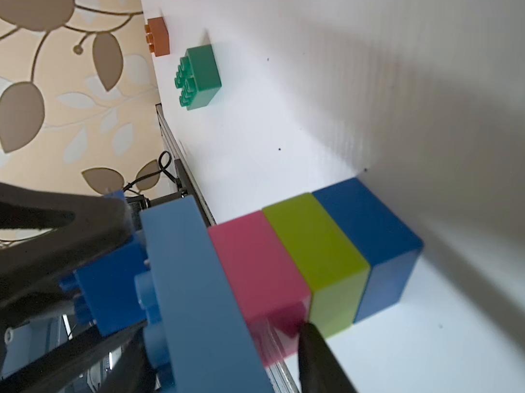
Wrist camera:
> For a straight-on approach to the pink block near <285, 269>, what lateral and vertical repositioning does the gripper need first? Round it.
2cm right; 2cm up
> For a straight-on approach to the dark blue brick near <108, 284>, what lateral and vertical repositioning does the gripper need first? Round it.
4cm left; 0cm up
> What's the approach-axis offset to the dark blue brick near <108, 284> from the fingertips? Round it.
2cm
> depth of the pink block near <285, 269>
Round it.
9cm
